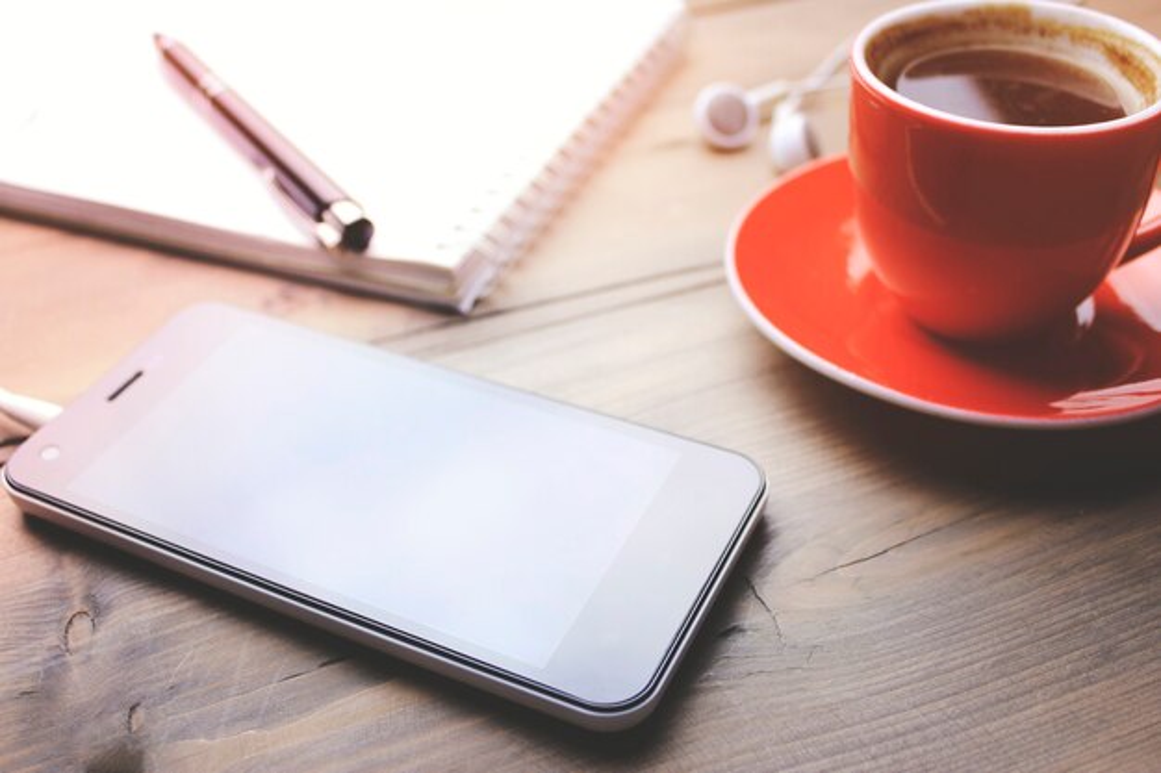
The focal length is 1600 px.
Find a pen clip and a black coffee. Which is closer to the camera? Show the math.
Pen clip: at (299, 215), depth ≈ 47.5 cm
Black coffee: at (1009, 88), depth ≈ 41.7 cm
Compare the depths: 41.7 < 47.5
Closer: black coffee
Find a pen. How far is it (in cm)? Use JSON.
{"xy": [275, 154], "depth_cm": 48.3}
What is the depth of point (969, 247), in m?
0.398
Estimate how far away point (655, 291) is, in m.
0.463
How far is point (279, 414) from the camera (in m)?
0.416
